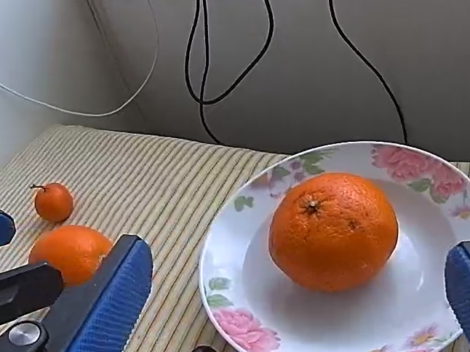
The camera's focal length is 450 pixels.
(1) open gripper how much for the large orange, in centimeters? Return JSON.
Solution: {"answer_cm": 7.4}
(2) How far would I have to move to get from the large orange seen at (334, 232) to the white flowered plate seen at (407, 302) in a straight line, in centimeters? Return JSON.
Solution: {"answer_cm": 6.5}
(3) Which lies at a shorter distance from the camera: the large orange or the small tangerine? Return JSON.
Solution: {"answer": "large orange"}
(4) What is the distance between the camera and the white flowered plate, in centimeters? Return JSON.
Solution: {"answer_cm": 23.8}
